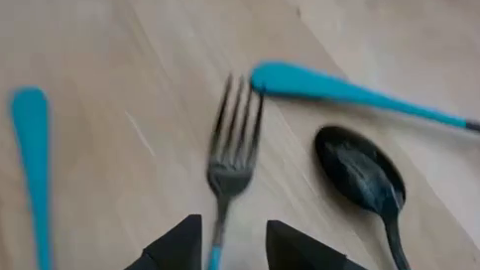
Give me the side offset to the spoon at 364,176, measured from the fingertips. No need to be exact. Tell me briefly.
Around 58mm right.
Need the vertical delta between the gripper's pointing axis and the fork at 234,147 in end-effector coordinates. No need to be exact. Tell me briefly.
Estimate: 11mm up.
How far does the hand need to go straight ahead to be even with the blue handle at 29,103? No need to be exact. Tell me briefly.
The blue handle at 29,103 is 66mm ahead.
Which way and how far, horizontally and vertically, to line the fingers up with the blue handle at 29,103? No need to be exact. Tell me briefly.
I'd say 100mm left and 30mm up.
